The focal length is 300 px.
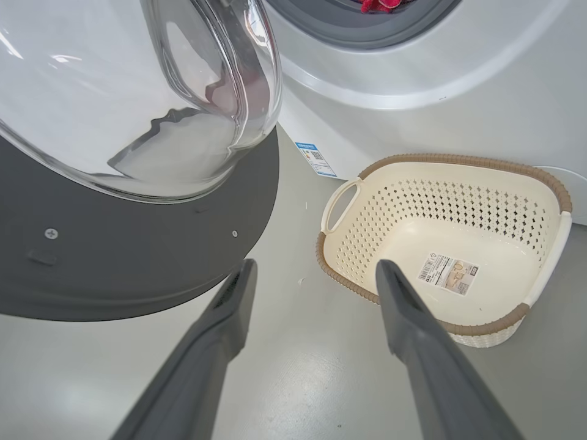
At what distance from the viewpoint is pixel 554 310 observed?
37.2 centimetres

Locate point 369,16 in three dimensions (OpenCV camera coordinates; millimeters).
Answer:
(98, -261, 398)

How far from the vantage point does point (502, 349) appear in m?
0.378

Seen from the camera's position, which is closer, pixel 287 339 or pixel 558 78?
pixel 558 78

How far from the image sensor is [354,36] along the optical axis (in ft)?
1.300

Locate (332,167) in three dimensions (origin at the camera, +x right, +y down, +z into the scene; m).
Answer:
(0.086, -0.116, 0.679)

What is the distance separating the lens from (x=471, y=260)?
0.463 metres

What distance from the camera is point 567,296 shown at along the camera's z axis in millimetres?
374

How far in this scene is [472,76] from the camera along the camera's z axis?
329mm

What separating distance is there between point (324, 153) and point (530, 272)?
0.424 m

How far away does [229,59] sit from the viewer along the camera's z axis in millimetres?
261

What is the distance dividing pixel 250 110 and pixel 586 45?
0.284 metres

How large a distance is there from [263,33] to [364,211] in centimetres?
31.9

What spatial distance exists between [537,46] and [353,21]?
22.3 cm

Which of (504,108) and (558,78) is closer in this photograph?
(558,78)

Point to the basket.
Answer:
[545, 263]

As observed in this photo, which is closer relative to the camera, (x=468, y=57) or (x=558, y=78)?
(x=558, y=78)

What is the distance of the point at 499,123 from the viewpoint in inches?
13.49
